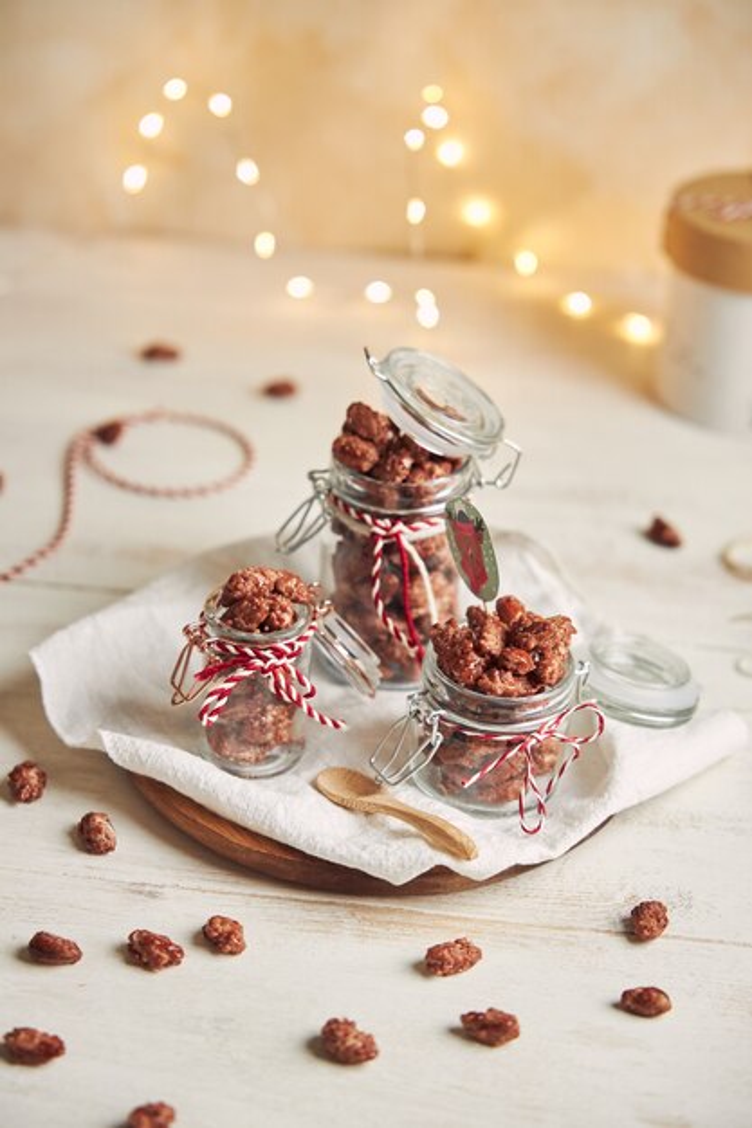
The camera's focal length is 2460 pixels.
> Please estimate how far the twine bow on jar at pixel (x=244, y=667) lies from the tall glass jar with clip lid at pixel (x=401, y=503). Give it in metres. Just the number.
0.13
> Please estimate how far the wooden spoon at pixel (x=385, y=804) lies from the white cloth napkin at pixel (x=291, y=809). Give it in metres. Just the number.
0.05
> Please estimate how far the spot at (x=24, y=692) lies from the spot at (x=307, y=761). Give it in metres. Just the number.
0.17
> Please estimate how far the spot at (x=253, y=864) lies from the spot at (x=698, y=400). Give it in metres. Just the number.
0.62
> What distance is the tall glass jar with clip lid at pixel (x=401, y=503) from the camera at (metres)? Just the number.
1.31
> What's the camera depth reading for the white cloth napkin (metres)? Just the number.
1.23
